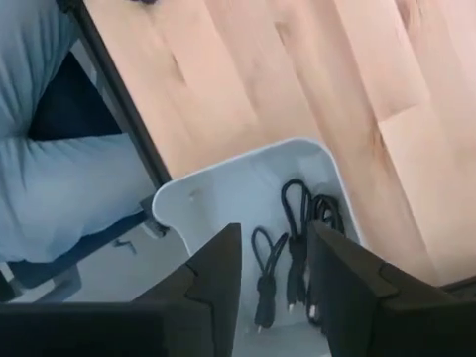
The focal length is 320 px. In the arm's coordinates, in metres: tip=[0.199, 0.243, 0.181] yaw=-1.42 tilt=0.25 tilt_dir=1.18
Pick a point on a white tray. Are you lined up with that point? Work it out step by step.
White tray: pixel (228, 188)
Where the gripper would land: (304, 154)
Gap right in the picture ~ -0.070 m
Gap up in the picture ~ -0.036 m
Picture right, in the arm's axes = (cos(yaw), sin(yaw)) = (cos(-1.42), sin(-1.42)) = (0.150, -0.989)
Picture up, in the arm's axes = (-sin(yaw), cos(yaw)) = (0.989, 0.150)
Move = gap right * picture right + gap up * picture up = -0.070 * (0.150, -0.989) + (-0.036) * (0.989, 0.150) = (-0.046, 0.064) m
Goal = tip + move = (0.199, 0.243) + (-0.046, 0.064) = (0.153, 0.307) m
Distance to move = sqrt((-0.046)**2 + 0.064**2) = 0.079 m
Lined up (within 0.02 m)? 0.079 >= 0.02, so no
